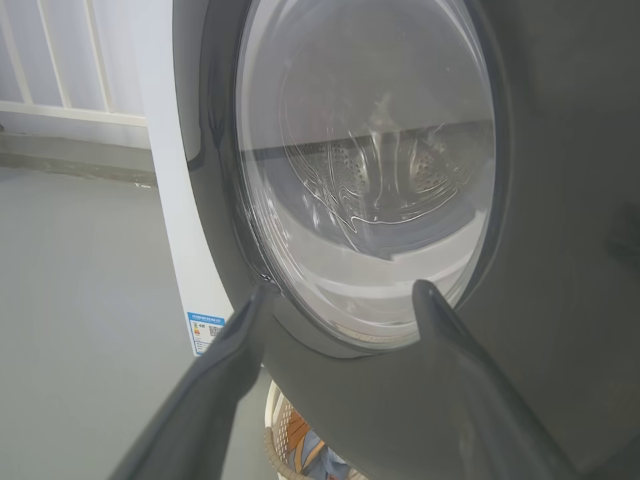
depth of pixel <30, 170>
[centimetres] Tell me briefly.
Estimated at 137.9 centimeters.

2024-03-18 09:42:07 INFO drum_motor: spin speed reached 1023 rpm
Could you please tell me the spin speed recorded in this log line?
1023 rpm

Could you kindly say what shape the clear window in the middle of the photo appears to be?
It appears oval from this angle.

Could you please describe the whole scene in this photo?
A front-loading washing machine with a clear, rounded door window fills much of the view, with two dark gripper fingers reaching in from the bottom. A basket holding colourful fabric is partly visible below it. On the left there is a plain grey floor and a white railing.

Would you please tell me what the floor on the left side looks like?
The floor is a plain, smooth grey surface.

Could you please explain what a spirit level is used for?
A spirit level is used to check whether a surface is perfectly horizontal or vertical.

